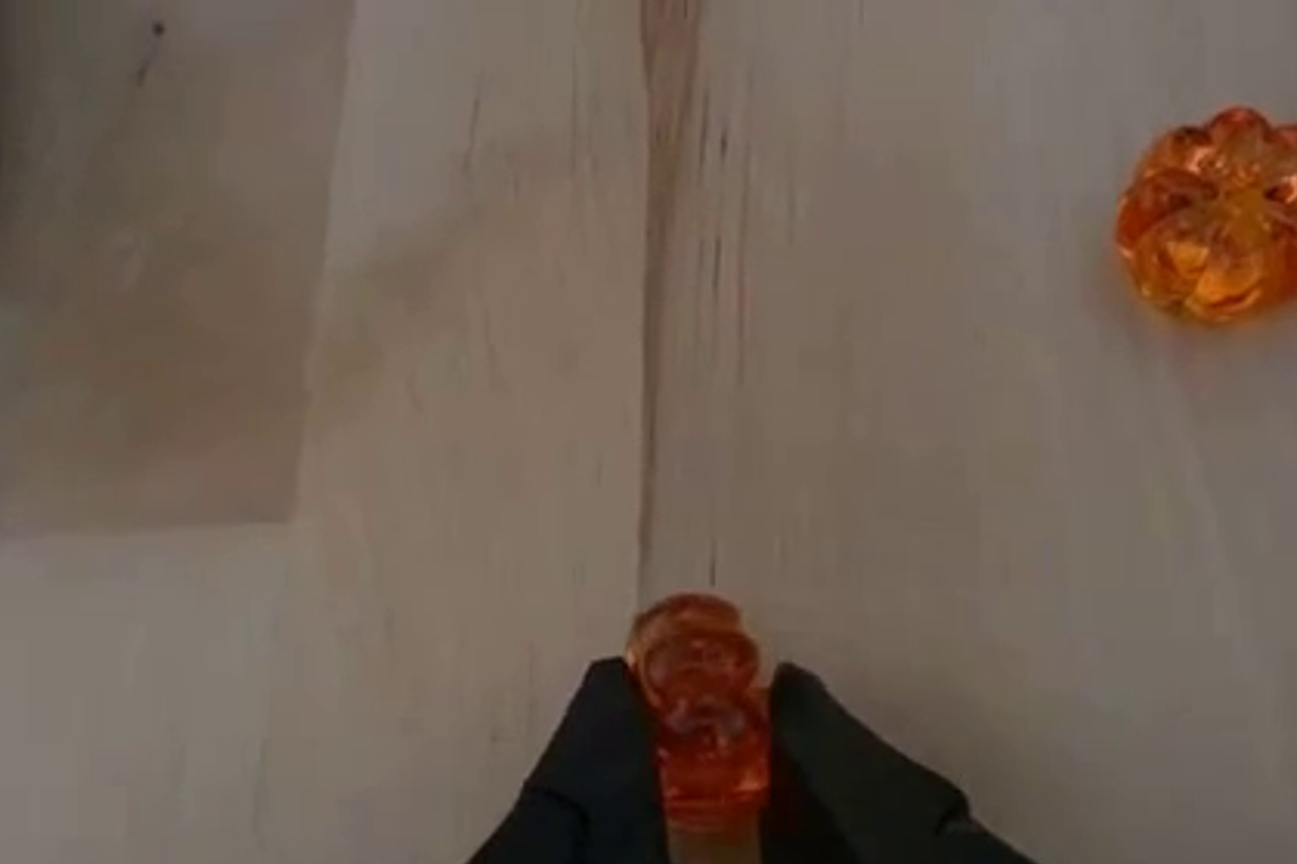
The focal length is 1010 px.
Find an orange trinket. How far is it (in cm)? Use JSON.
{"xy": [1233, 209], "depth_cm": 10.5}
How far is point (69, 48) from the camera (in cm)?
15.2
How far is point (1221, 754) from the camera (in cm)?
9.9
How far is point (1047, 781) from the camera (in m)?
0.101
